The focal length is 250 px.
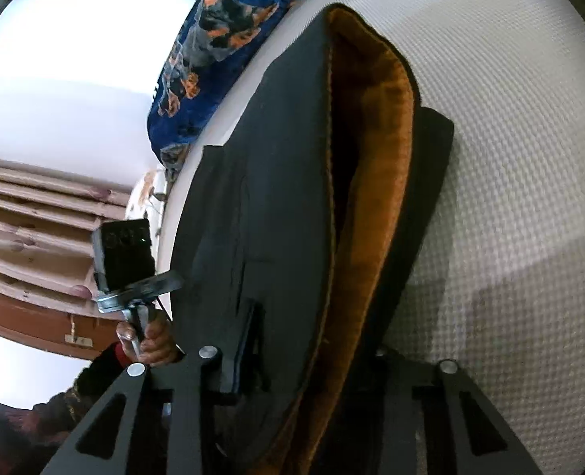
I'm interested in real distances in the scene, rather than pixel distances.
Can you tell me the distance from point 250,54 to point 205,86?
0.131 meters

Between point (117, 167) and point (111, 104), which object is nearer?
point (111, 104)

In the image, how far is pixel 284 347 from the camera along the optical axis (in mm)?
77

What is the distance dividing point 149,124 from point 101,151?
1.513ft

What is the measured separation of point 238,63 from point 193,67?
0.335 ft

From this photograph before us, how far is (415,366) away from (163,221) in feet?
3.016

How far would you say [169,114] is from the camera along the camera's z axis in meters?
0.537

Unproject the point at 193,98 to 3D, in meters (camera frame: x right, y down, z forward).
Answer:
(-0.232, -0.329, 0.478)

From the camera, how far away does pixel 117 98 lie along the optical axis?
0.576 m

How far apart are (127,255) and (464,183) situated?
360 mm

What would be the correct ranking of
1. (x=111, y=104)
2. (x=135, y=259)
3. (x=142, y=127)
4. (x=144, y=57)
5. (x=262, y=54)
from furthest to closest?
1. (x=142, y=127)
2. (x=111, y=104)
3. (x=144, y=57)
4. (x=262, y=54)
5. (x=135, y=259)

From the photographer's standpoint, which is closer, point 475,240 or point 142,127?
point 475,240

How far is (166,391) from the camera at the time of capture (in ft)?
0.195

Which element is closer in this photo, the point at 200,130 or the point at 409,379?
the point at 409,379

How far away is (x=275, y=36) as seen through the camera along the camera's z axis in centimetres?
30.8

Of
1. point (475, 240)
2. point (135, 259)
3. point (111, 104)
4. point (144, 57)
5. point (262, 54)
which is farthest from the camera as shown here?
point (111, 104)

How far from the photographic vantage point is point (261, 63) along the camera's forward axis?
12.44 inches

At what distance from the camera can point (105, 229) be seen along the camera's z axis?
253mm

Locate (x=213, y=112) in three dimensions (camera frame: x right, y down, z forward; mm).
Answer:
(-193, -311, 528)

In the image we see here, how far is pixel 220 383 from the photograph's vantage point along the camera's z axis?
0.216ft

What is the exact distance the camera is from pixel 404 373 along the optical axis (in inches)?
2.56

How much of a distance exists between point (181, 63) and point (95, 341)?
4.436ft

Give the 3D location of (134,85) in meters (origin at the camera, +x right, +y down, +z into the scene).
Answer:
(-0.499, -0.491, 0.547)
